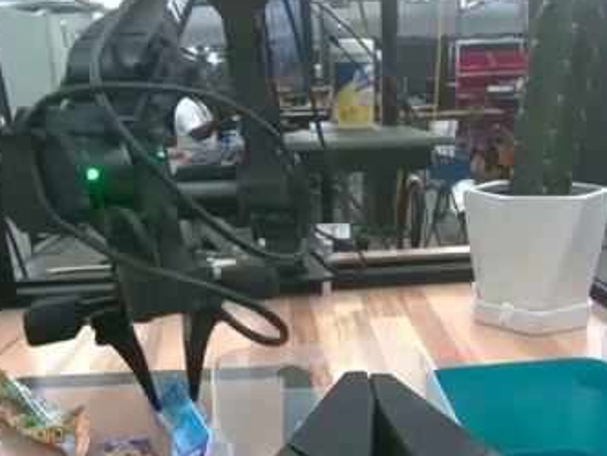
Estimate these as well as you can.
> Can you see if the teal tub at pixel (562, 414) is left of the fingertips? Format: JSON
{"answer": false}
> Tell me whether the hand should shift up or down, as the wrist camera sees it, to point at the teal tub. Format: JSON
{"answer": "down"}
> fingertips to the teal tub, forward component along the gripper's pointing direction only (m)? Format: JSON
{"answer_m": 0.256}
